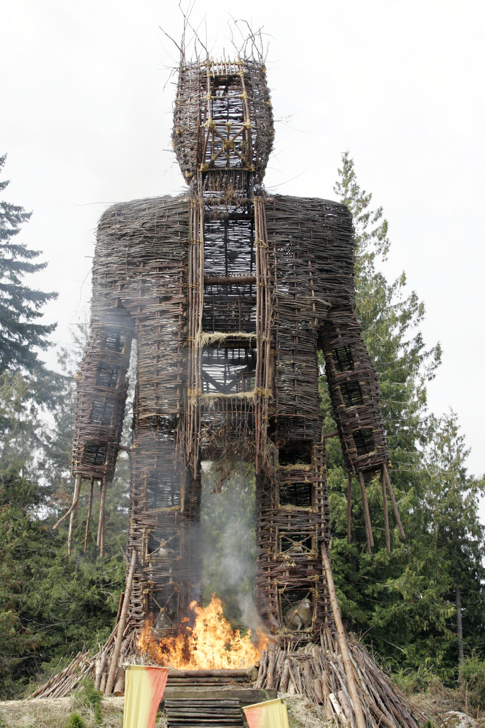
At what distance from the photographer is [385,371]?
17641 millimetres

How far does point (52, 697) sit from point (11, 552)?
888 cm

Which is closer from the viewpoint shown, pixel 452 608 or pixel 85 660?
pixel 85 660

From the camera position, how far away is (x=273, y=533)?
30.7 ft

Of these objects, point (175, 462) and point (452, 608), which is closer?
point (175, 462)

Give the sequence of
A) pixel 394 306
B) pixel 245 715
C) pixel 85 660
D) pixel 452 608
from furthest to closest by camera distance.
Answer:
pixel 394 306 → pixel 452 608 → pixel 85 660 → pixel 245 715

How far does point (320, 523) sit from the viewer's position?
9.42m

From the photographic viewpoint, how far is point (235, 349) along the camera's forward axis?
11.2 metres

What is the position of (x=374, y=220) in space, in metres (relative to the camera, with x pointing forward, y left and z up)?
(20.50, -4.10, 4.48)

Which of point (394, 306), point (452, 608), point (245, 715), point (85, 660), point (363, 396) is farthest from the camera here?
point (394, 306)

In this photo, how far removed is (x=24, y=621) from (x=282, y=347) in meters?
10.7

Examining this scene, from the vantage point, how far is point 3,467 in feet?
59.2

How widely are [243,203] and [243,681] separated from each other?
6.97 m

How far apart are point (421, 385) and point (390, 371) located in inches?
53.4

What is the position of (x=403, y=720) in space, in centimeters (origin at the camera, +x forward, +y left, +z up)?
(735, -180, -399)

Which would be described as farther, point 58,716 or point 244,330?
point 244,330

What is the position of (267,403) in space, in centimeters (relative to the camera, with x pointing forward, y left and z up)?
(936, -36, -57)

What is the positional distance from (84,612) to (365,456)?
980 centimetres

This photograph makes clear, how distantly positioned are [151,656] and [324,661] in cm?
235

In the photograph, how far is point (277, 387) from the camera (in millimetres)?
9727

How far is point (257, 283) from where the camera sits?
32.1 ft

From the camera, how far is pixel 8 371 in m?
19.6

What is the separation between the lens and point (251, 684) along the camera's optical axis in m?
7.89
